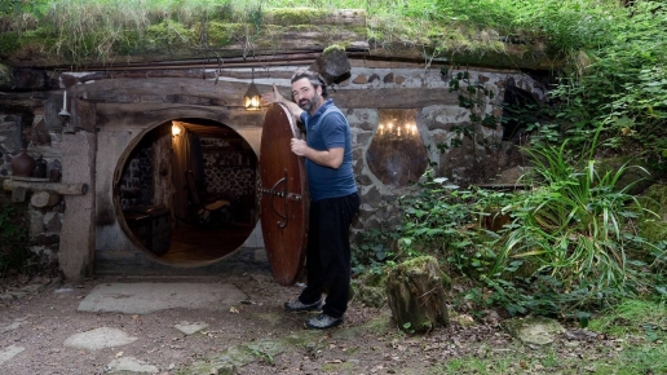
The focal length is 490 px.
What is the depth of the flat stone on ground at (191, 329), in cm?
357.5
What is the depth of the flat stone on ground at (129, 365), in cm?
291.2
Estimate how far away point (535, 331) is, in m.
2.881
